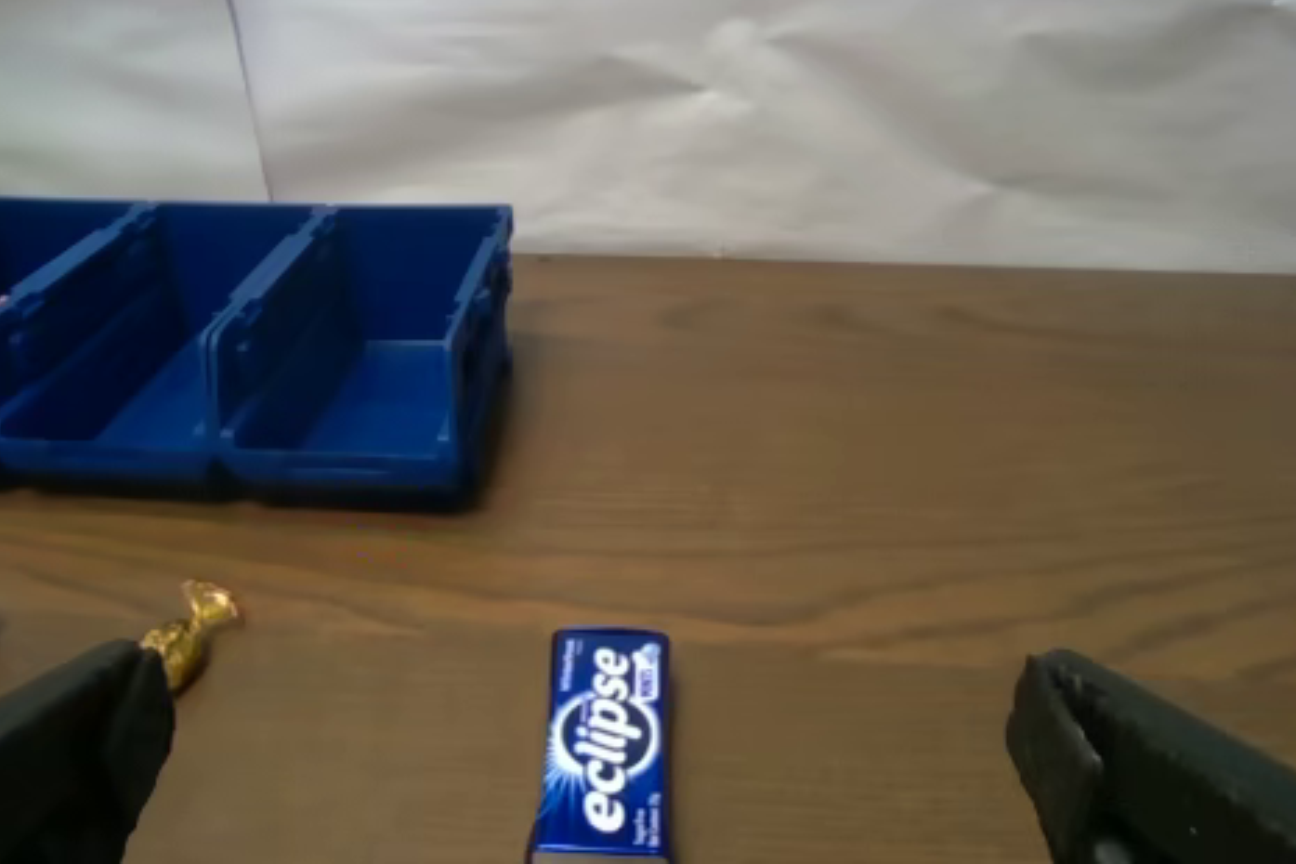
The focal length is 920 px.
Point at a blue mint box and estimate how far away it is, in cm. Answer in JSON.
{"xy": [606, 790], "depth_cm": 24.9}
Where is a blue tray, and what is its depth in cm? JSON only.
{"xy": [257, 344], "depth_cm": 38.5}
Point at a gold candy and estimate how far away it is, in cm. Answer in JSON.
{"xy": [190, 645], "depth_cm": 31.1}
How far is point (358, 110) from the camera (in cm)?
58.7
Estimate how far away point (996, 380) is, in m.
0.484
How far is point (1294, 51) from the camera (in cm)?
53.0
